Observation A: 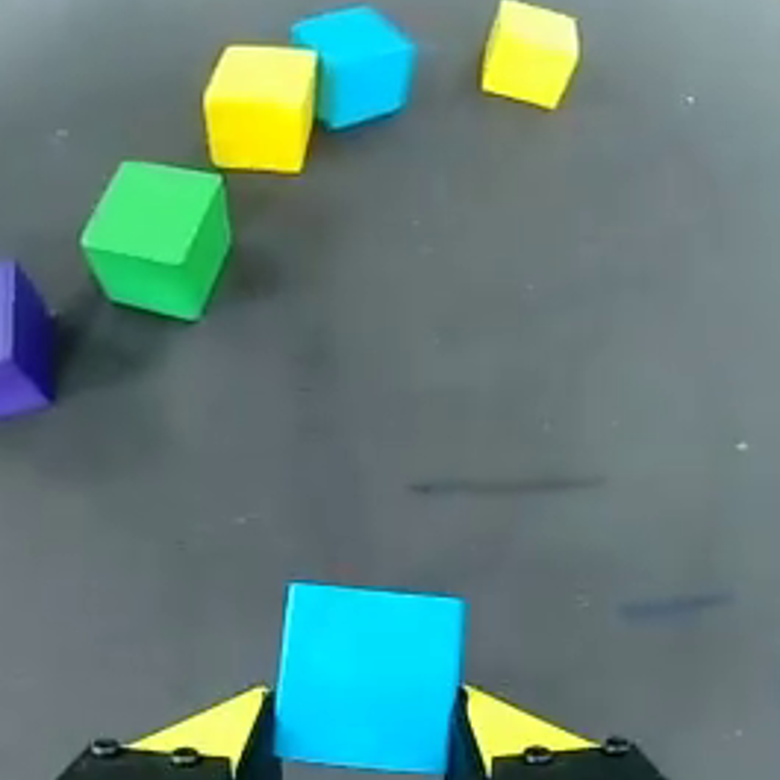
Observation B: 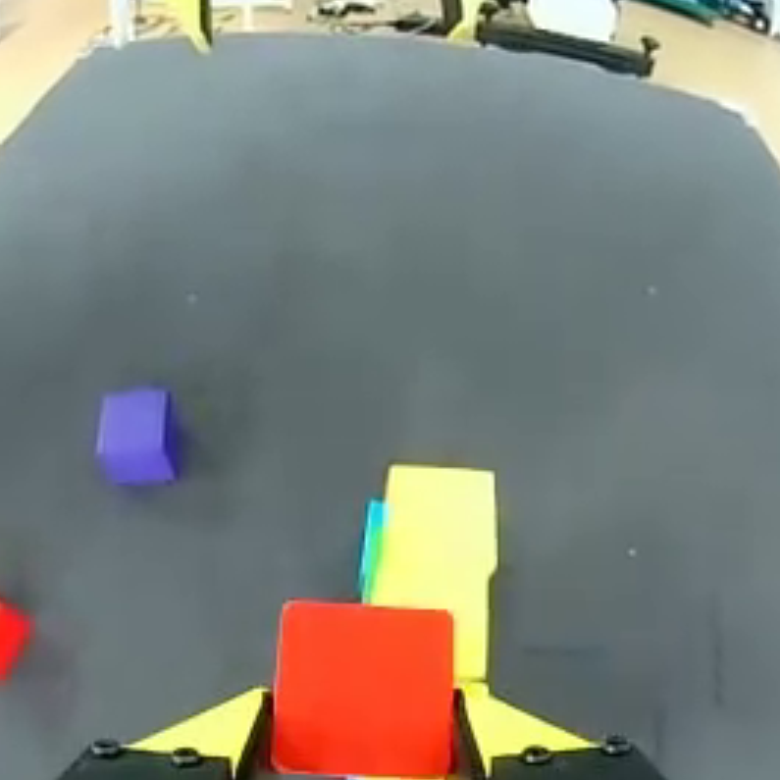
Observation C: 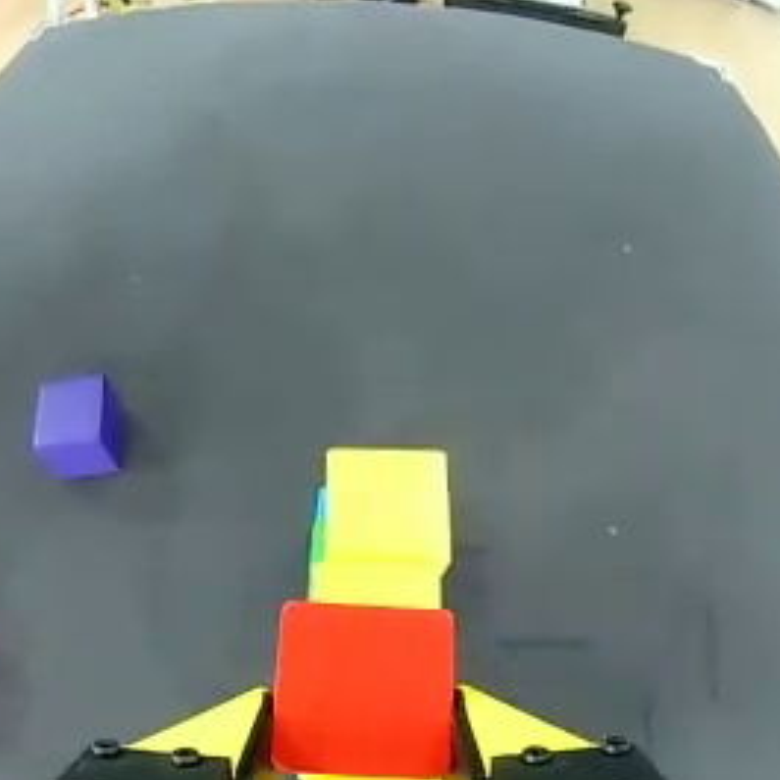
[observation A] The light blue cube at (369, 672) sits 0.100 m from the camera.
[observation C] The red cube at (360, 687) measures 0.031 m across.
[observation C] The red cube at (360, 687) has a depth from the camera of 0.102 m.
